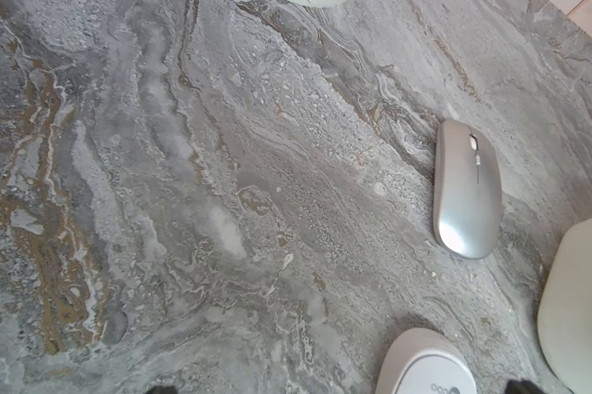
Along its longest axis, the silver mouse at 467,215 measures 10.1 cm.
